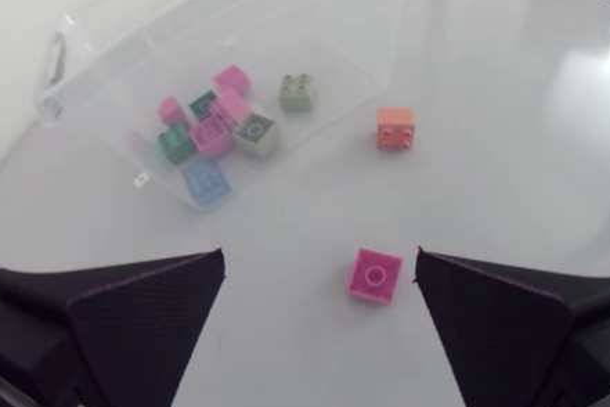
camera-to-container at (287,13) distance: 16.0 cm
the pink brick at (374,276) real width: 3.0 cm
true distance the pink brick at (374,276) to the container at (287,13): 17.3 cm
